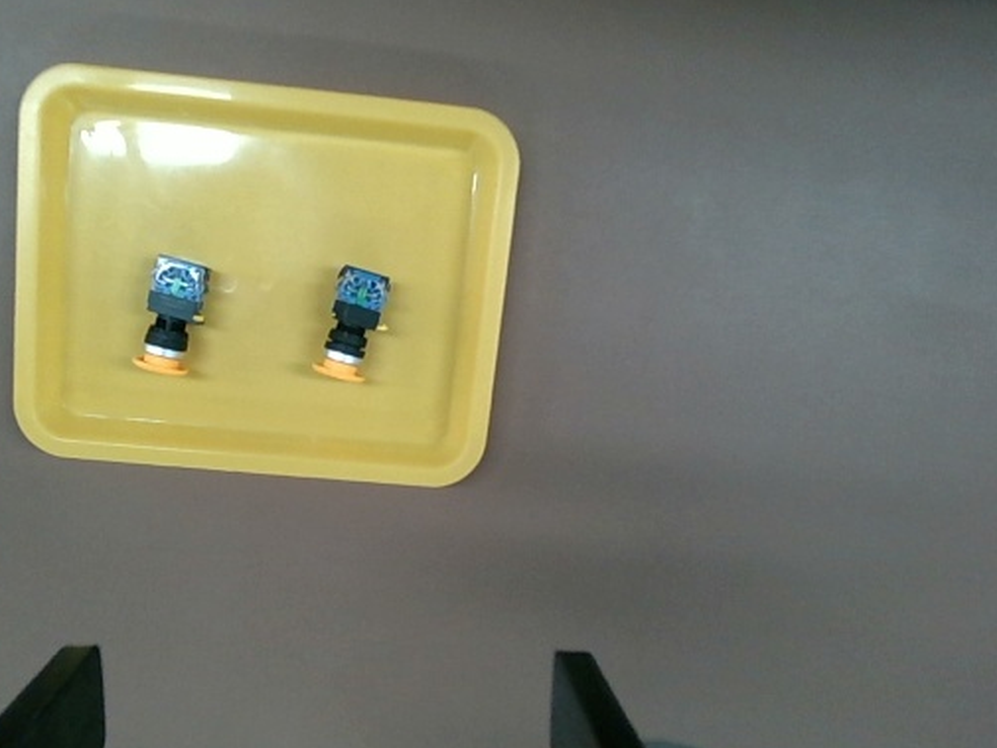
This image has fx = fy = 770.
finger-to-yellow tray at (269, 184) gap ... 438 mm
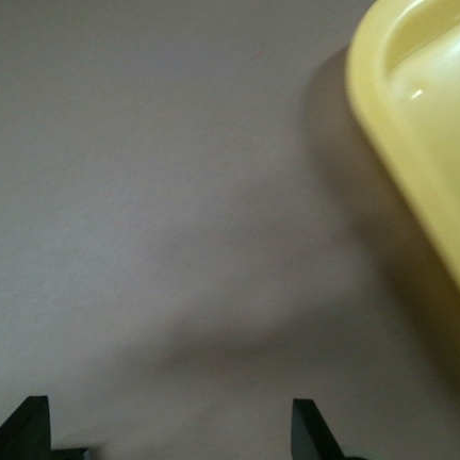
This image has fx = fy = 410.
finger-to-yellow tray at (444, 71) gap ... 197 mm
